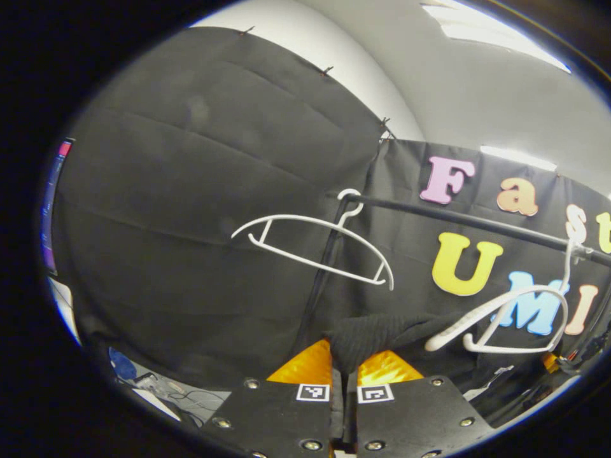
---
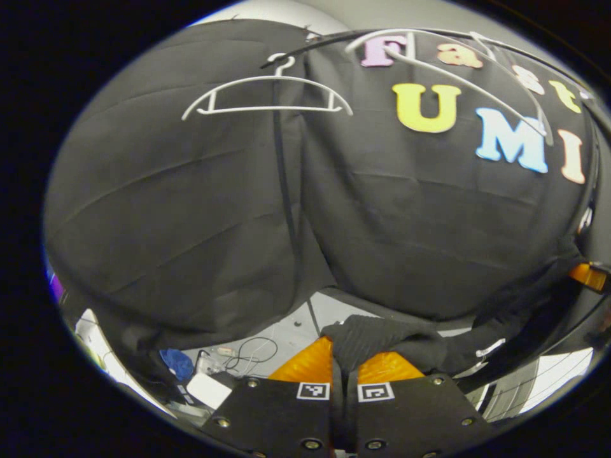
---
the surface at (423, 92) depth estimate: 612 mm
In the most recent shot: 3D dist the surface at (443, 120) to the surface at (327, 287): 1362 mm
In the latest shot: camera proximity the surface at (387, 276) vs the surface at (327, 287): the surface at (387, 276)
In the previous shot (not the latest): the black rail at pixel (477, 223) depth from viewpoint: 234 mm
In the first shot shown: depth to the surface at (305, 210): 1029 mm
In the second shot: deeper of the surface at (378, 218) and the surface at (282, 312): the surface at (282, 312)
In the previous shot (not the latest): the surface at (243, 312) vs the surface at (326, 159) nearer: the surface at (243, 312)
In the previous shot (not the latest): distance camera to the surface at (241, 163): 770 mm
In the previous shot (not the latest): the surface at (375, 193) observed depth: 1270 mm
